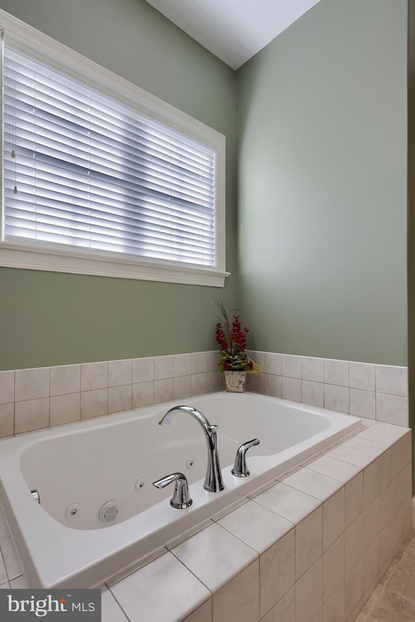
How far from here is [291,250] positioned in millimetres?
2197

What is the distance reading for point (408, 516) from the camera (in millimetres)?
1649

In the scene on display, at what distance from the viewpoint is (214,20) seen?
7.04ft

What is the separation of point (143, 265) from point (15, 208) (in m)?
0.70

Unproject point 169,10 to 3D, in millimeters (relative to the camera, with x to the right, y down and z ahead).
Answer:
(-235, -1864, 2059)

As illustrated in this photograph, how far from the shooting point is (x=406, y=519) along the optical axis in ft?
5.32

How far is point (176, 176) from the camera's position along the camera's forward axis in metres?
2.24

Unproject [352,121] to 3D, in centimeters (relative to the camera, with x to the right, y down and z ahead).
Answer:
(82, -107, 188)

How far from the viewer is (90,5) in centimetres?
178

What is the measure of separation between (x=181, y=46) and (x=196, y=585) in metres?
2.79

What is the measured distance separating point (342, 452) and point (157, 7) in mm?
2692

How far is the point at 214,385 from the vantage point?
2.39 m

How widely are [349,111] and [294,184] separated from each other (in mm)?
486

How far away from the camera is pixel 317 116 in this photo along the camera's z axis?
2.05 metres

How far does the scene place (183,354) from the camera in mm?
2205

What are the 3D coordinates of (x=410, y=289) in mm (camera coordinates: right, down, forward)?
(1050, -113, 1724)

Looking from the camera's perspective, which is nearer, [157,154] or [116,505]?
[116,505]

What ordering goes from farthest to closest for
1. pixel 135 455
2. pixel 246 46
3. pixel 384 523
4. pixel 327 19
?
pixel 246 46 → pixel 327 19 → pixel 135 455 → pixel 384 523

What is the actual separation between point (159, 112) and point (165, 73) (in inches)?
11.1

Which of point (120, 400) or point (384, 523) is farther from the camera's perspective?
point (120, 400)

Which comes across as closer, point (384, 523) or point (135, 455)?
point (384, 523)

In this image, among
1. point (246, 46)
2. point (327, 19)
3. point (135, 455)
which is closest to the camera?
point (135, 455)

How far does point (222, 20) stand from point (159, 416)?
250cm
